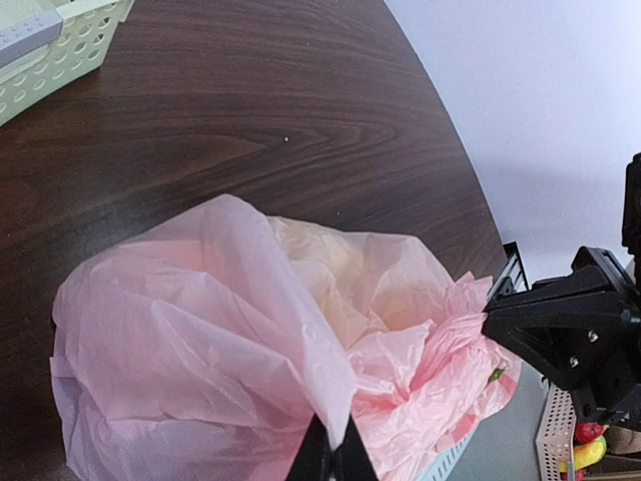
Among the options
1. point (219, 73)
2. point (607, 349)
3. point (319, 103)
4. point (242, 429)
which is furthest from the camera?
point (319, 103)

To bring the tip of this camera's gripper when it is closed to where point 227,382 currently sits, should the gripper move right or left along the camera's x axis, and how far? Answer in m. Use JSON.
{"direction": "left", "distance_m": 0.036}

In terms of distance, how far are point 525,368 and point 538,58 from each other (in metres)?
0.603

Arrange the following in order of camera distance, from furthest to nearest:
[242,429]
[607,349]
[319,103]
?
[319,103]
[607,349]
[242,429]

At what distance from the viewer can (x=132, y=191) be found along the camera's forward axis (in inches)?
7.35

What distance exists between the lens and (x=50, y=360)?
130 mm

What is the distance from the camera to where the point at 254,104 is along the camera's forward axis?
27.4 centimetres

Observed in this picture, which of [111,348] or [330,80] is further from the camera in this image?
[330,80]

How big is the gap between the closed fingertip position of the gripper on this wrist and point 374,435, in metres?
0.020

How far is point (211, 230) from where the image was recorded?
147 millimetres

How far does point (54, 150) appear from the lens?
15.4 cm

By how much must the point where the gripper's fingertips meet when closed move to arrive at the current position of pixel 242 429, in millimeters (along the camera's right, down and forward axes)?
(-32, 12, 14)

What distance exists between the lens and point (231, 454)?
10.6cm

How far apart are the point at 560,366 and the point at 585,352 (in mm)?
19

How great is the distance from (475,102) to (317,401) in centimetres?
70.1

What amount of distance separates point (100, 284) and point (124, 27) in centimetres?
22.3

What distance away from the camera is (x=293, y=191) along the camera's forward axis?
0.279 m

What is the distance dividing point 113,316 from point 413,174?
1.267 feet

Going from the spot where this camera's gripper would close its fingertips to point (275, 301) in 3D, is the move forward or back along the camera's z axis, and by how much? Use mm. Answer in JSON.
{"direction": "forward", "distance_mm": 20}

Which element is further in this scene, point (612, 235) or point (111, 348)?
point (612, 235)

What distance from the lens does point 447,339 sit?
0.149 meters

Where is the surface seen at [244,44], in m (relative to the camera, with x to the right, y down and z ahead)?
(-0.083, -0.204, 0.285)

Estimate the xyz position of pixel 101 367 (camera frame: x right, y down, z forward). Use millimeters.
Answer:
(-99, 51, 118)

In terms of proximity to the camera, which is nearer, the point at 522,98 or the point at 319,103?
the point at 319,103

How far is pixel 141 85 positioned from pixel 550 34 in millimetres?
687

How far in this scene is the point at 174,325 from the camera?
0.110 m

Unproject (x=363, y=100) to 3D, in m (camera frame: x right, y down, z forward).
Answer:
(0.043, -0.189, 0.396)
